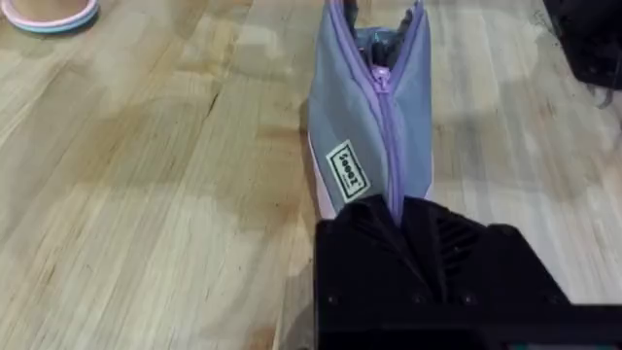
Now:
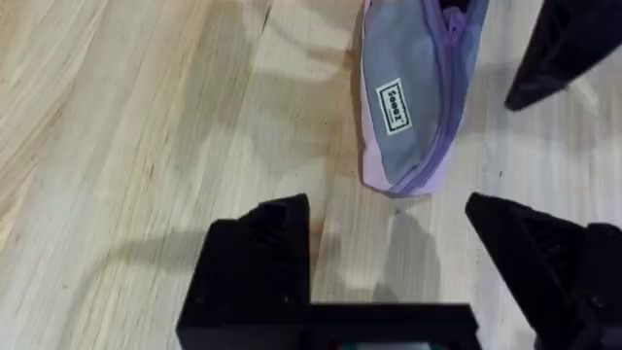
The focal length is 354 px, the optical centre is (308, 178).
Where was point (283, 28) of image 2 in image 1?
[231, 111]
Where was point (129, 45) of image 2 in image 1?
[56, 133]
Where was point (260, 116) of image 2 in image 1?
[199, 200]
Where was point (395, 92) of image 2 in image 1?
[346, 155]
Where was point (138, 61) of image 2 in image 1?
[63, 149]
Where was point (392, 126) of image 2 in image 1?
[349, 192]
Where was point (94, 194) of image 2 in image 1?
out of view
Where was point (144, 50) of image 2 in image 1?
[72, 137]
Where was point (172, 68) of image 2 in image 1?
[101, 154]
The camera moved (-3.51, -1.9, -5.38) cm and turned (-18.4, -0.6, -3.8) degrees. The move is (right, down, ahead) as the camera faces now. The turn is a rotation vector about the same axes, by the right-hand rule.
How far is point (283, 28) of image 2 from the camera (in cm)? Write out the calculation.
Match in image 1: (231, 111)
Lens distortion: small
Corrected for the turn = (231, 111) rotated by (18.4, 0.6, 3.8) degrees = (235, -25)
Parallax in y = -25 - 28 = -53 px
Pixels from centre = -25 - 178 = -203 px
Depth = (focal length * move down - pixels from centre * move ahead) / parallax = (354 * (-1.9) - (-203) * (-5.38)) / (-53) = (-672.6 - 1092.14) / (-53) = -1764.74 / (-53) = 33.3 cm
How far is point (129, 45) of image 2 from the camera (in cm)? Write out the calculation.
Match in image 1: (56, 133)
Lens distortion: small
Corrected for the turn = (56, 133) rotated by (18.4, 0.6, 3.8) degrees = (43, -10)
Parallax in x = 43 - 129 = -86 px
Pixels from centre = 43 - 308 = -265 px
Depth = (focal length * move right - pixels from centre * move ahead) / parallax = (354 * (-3.51) - (-265) * (-5.38)) / (-86) = (-1242.54 - 1425.7) / (-86) = -2668.24 / (-86) = 31.0 cm
